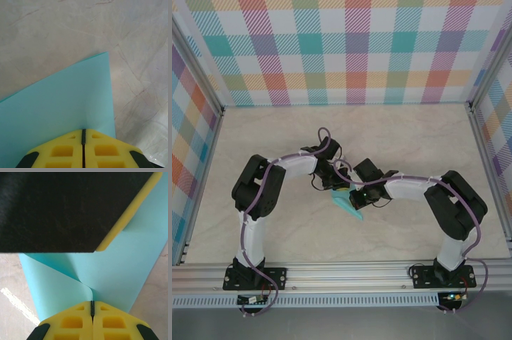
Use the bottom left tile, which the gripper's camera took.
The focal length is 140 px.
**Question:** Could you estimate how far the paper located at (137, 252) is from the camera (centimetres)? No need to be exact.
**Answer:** 8 centimetres

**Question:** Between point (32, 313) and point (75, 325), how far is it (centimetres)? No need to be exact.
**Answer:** 6 centimetres

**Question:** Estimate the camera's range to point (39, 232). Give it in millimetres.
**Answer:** 37 millimetres

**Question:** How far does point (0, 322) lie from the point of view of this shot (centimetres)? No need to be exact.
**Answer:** 13 centimetres

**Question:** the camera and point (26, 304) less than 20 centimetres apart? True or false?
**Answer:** True

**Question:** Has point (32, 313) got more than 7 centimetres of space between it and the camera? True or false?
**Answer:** True

